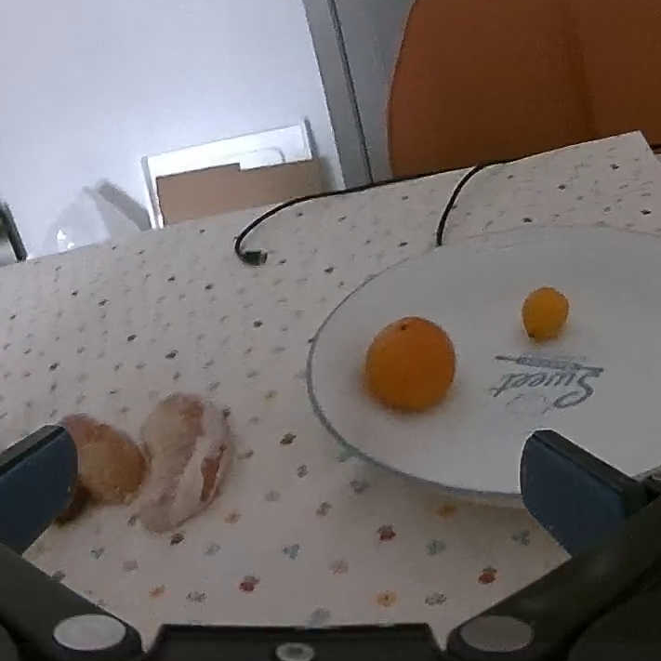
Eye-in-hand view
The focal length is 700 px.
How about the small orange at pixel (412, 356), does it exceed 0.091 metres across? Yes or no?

No

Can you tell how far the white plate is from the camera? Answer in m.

0.28 metres

